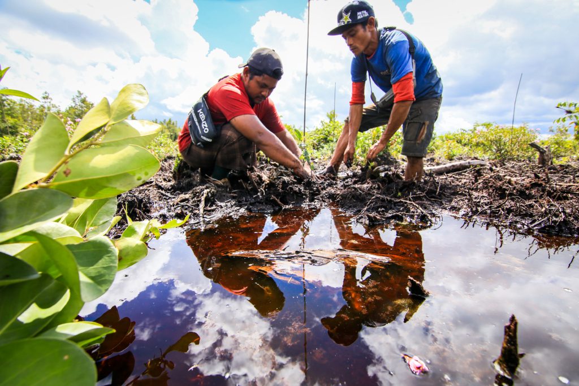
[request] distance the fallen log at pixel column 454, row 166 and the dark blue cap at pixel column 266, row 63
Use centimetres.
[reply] Approximately 167.1 centimetres.
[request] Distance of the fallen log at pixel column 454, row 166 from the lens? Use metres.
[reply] The camera is 2.496 metres from the fallen log at pixel column 454, row 166.
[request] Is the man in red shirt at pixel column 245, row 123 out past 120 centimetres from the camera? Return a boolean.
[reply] true
